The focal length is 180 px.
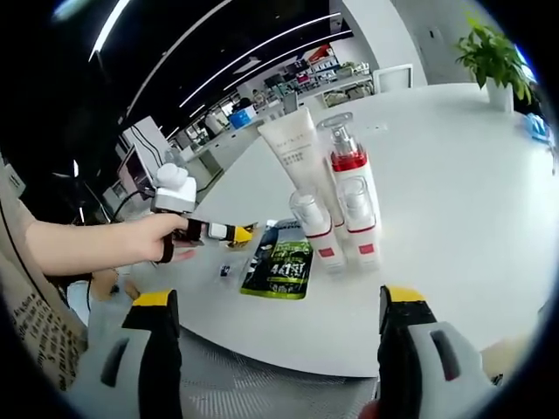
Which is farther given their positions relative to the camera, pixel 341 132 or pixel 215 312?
pixel 215 312

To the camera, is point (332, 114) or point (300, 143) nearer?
point (300, 143)

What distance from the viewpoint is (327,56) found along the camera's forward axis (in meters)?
3.408

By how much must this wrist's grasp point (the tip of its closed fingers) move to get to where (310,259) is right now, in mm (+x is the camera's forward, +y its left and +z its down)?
(129, -36, 18)

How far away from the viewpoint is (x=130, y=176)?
0.599 m

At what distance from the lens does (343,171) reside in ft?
0.562

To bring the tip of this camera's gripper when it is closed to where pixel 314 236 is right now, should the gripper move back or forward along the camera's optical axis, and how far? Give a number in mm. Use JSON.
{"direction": "forward", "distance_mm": 51}

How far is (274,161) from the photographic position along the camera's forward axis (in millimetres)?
645

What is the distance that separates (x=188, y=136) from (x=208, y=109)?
1.008 meters

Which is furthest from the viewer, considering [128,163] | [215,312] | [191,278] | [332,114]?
[332,114]

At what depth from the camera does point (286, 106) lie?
1994 mm

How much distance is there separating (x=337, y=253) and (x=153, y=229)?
9.50 inches

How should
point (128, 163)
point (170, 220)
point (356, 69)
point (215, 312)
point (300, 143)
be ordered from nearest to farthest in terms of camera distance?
point (300, 143) → point (170, 220) → point (215, 312) → point (128, 163) → point (356, 69)

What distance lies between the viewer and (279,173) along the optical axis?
0.548m

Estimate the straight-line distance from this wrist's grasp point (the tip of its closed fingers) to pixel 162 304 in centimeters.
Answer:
9.1

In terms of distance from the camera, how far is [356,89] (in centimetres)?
289.3

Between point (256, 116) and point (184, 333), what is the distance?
10.195ft

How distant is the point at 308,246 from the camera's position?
0.904 ft

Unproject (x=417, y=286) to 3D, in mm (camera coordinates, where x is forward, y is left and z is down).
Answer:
(147, -155, 86)

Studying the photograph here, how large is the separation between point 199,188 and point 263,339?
12.034ft

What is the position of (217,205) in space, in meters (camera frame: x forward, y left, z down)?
(0.609, 0.208, -0.012)

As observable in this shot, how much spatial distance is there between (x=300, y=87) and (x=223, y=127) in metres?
2.301

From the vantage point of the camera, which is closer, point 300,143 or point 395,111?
point 300,143

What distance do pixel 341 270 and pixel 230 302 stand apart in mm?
181

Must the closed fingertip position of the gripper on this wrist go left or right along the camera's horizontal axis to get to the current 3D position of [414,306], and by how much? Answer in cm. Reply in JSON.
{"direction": "right", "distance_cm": 5.0}

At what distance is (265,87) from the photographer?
14.643ft

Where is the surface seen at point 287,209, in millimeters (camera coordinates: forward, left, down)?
(385, -21, 0)
